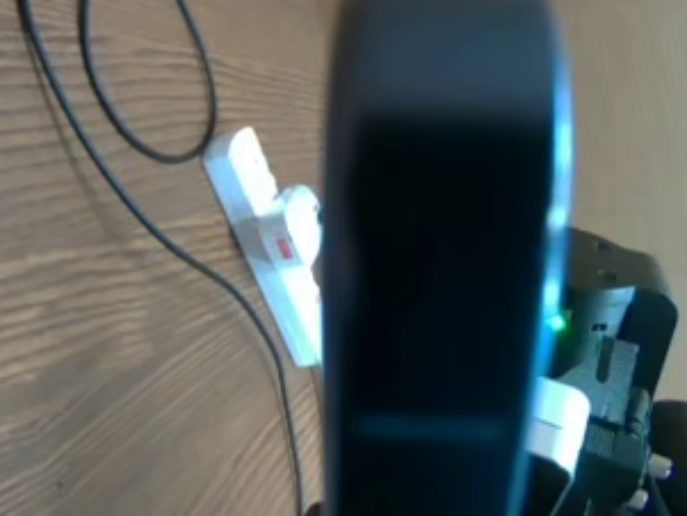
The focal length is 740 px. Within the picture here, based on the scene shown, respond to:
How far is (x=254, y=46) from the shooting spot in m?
0.70

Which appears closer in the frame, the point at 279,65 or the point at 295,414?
the point at 295,414

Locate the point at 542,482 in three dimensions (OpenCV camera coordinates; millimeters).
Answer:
(48, 54, 176)

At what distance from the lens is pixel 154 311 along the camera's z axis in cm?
45.3

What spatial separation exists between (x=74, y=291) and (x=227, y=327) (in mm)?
162

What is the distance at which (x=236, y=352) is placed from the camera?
54.1 cm

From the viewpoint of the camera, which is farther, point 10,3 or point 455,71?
point 10,3

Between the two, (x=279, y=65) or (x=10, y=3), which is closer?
(x=10, y=3)

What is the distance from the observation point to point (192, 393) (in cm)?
47.3

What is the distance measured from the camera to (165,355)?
45.4 cm

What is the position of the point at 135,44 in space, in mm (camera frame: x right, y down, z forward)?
(-137, -141, 496)

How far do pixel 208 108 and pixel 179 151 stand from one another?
0.07m

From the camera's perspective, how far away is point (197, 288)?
0.51 meters

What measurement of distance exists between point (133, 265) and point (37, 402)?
116mm

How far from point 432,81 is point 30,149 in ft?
1.23

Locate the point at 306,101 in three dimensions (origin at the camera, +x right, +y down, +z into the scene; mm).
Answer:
(-39, -169, 812)

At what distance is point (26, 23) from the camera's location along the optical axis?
393mm

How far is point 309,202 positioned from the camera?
0.58m

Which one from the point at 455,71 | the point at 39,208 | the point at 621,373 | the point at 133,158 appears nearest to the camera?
the point at 455,71

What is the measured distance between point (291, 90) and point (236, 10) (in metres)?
0.11

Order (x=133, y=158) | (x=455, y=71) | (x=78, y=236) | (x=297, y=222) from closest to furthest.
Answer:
(x=455, y=71)
(x=78, y=236)
(x=133, y=158)
(x=297, y=222)

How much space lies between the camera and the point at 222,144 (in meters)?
0.55

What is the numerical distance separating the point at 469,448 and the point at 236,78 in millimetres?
625
